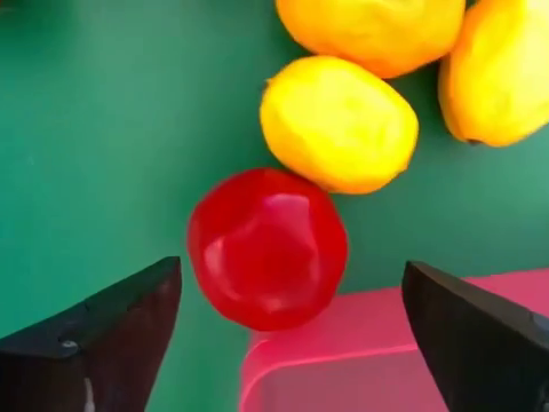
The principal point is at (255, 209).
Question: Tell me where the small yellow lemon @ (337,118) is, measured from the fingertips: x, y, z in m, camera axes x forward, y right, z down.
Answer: (0.032, 0.021, -0.054)

